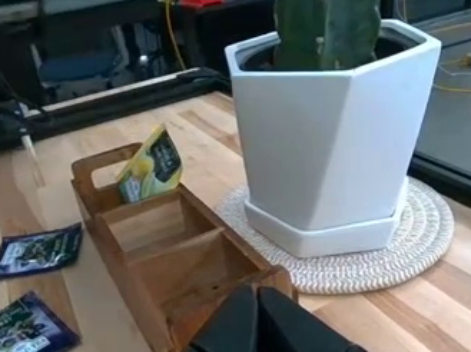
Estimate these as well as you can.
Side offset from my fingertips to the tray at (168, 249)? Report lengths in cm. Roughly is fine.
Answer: 4 left
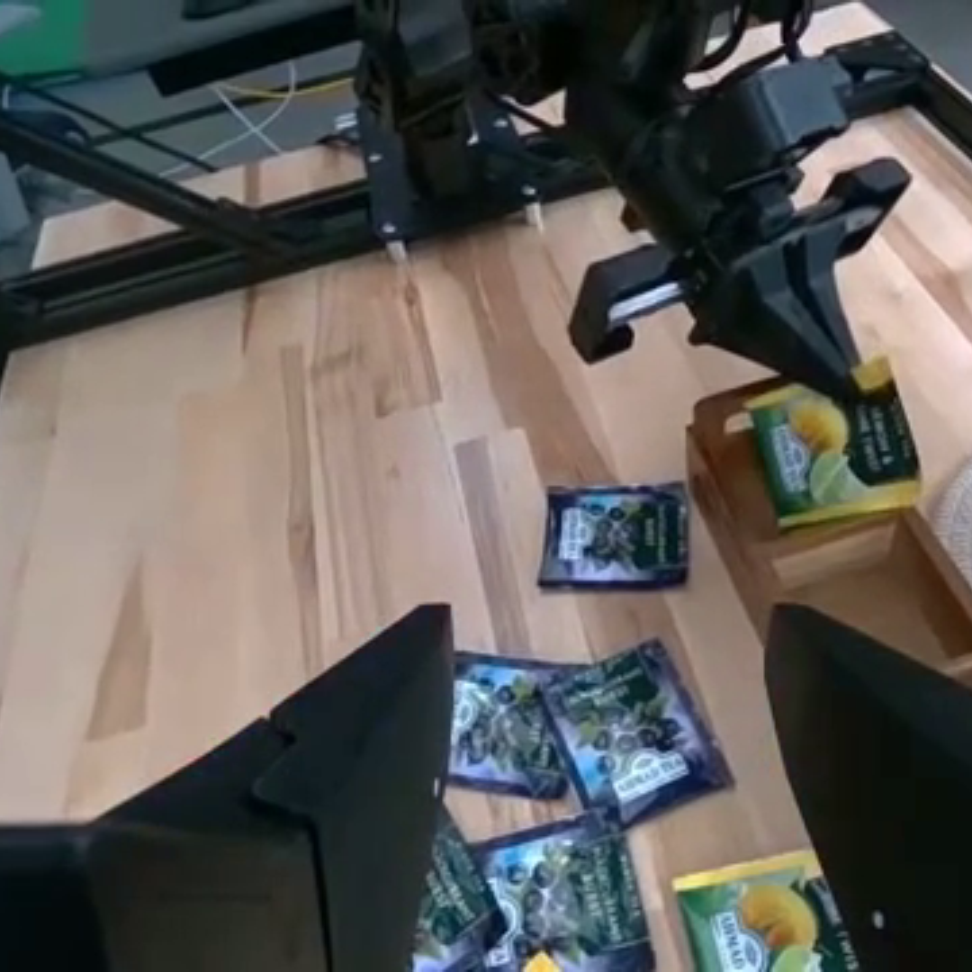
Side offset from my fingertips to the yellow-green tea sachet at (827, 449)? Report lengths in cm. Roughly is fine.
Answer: 12 right
